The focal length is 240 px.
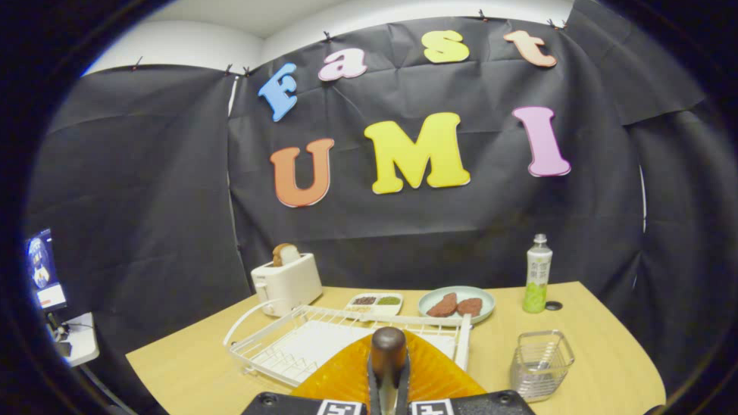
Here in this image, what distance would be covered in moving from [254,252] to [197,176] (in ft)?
1.716

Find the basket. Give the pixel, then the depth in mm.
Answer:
[541,364], 244 mm

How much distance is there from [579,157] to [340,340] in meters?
1.017

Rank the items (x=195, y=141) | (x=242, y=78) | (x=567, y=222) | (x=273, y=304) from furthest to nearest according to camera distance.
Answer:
(x=242, y=78), (x=195, y=141), (x=567, y=222), (x=273, y=304)

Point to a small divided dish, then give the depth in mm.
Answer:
(376, 303), 656 mm

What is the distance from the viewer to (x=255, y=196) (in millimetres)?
1048

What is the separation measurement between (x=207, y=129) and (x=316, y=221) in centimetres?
83.2

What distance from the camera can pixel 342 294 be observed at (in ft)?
2.543

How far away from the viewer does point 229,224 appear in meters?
1.069

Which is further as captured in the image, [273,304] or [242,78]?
[242,78]

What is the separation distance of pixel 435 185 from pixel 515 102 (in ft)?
1.667

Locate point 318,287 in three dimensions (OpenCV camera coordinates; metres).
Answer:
(-0.168, 0.292, 0.742)

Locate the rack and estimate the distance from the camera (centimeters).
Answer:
(277, 338), 47.1 centimeters

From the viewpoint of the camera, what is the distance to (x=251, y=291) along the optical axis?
1092 mm

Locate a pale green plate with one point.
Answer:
[486,297]

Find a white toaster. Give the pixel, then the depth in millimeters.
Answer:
(286, 280), 611 millimeters

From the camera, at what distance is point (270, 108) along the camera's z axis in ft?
3.428

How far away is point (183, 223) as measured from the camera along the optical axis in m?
0.857

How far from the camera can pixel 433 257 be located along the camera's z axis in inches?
32.50

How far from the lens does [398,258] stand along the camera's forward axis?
2.844ft

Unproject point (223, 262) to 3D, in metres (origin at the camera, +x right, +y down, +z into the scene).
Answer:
(-0.708, 0.274, 1.000)

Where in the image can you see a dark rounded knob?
(388, 344)

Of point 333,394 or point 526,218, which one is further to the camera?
point 526,218
